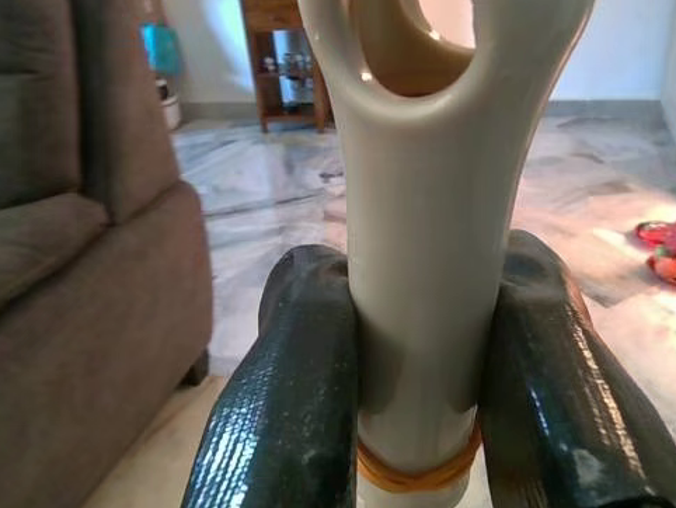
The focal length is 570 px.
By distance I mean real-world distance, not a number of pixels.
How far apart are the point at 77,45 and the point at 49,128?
0.154 metres

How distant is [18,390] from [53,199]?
0.289 m

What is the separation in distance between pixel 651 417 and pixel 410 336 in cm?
3.1

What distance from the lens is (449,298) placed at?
2.86 inches

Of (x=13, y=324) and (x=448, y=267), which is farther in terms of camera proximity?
(x=13, y=324)

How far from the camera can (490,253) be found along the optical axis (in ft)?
0.230

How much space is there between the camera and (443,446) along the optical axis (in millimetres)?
91

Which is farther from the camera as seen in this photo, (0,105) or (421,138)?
(0,105)

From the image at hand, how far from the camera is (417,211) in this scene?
0.066 meters

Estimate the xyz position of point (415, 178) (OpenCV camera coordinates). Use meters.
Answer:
(0.009, -0.008, 0.064)

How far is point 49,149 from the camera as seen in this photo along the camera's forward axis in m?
0.914

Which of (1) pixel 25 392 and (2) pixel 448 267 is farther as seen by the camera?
(1) pixel 25 392

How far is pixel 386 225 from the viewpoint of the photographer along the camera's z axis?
72 mm

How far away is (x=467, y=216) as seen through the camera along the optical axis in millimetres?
65

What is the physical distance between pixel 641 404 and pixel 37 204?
3.180ft

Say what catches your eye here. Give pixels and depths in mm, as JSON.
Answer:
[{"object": "broom handle", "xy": [431, 187], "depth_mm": 63}]

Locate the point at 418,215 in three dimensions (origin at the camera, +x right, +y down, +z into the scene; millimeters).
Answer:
(9, -5, 67)

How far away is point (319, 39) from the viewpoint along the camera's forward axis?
2.79 inches
